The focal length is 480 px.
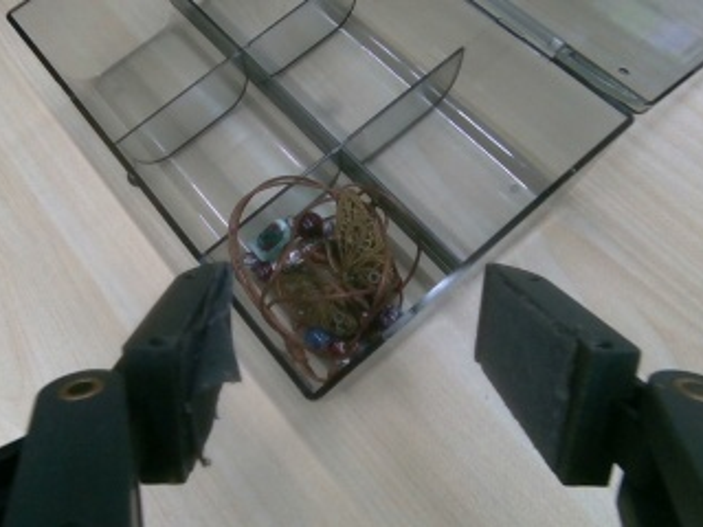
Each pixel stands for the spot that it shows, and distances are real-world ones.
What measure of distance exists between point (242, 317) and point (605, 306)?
0.418 ft

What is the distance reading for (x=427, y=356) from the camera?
0.17 meters

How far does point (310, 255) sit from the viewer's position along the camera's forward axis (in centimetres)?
16.5

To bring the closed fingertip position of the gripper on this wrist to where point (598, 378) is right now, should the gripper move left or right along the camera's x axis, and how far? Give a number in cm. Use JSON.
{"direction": "right", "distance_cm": 3.6}

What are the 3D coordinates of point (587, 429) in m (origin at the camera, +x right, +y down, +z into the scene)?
(0.035, 0.025, 0.074)

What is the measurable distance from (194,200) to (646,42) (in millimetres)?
193

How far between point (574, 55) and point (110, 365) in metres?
0.22

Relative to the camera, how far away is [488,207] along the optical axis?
18.4 centimetres

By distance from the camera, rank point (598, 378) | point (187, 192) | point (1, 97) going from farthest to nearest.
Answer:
point (1, 97) > point (187, 192) > point (598, 378)

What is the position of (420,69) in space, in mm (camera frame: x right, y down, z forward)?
(29, -81, 203)

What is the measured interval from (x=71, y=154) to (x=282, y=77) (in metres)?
0.10

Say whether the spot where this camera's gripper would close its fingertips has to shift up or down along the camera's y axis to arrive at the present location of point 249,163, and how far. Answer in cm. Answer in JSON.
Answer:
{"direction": "up", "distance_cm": 4.8}

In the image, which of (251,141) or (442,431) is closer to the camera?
(442,431)

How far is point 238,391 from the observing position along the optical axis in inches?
6.63

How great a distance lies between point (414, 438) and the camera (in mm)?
162

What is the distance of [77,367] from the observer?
0.17 m

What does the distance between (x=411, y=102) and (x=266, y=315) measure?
0.10m

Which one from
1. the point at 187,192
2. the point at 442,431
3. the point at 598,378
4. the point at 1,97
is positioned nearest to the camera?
the point at 598,378

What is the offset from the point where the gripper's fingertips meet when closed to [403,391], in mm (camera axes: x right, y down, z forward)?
(18, 38, 53)

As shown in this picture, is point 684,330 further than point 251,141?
No

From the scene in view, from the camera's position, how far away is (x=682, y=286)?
17.3 cm

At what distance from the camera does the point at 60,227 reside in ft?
0.63

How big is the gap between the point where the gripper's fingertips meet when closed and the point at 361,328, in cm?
4.3

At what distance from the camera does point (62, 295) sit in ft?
0.60

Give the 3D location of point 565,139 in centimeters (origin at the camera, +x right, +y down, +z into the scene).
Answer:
(8.2, -4.8, 19.1)

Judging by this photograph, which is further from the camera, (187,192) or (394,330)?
(187,192)

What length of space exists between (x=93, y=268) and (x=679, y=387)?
0.622 feet
